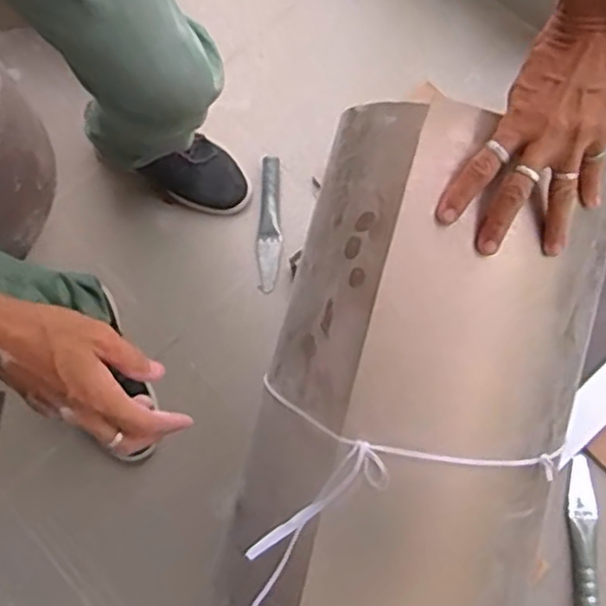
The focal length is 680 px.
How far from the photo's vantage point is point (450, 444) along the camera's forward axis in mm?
518

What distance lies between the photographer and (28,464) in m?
0.922

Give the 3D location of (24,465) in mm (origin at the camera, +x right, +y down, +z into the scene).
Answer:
(-378, 221, 921)

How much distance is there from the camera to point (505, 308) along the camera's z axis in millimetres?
521

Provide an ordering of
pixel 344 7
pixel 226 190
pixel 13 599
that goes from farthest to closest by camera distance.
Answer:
pixel 344 7, pixel 226 190, pixel 13 599

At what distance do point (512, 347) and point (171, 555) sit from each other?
1.894 ft

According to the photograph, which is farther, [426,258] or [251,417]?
[251,417]

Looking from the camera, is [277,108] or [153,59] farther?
[277,108]

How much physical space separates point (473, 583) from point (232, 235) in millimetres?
606

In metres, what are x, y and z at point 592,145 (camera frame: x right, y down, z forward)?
(0.208, -0.113, 0.487)

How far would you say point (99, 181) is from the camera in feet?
3.400

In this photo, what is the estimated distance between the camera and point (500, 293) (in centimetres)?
51.9

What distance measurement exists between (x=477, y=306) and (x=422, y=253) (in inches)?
2.34

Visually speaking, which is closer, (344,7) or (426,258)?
(426,258)

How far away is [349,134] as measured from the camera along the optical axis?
0.582m

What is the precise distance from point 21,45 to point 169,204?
424 mm

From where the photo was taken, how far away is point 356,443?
0.514 m

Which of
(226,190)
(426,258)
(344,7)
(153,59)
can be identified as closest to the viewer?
(426,258)

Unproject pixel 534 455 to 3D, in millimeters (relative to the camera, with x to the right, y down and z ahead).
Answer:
(189, 124, 553)

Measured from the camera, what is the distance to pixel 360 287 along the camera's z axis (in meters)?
0.543

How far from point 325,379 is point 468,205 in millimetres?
178

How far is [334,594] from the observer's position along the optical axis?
1.785 feet

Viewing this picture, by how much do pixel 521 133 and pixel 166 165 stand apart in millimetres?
648
